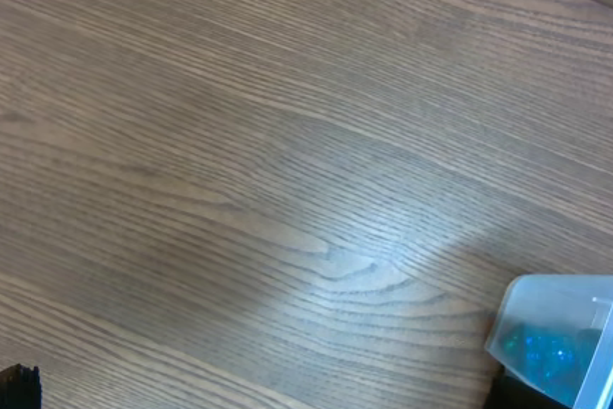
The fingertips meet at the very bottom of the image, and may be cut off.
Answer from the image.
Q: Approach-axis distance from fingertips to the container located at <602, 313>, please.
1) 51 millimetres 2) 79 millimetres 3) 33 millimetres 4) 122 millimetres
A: 4)
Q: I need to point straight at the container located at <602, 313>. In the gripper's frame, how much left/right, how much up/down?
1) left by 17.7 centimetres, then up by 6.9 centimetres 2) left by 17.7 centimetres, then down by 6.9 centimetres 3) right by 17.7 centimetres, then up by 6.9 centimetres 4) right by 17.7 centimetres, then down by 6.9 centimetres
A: 4)
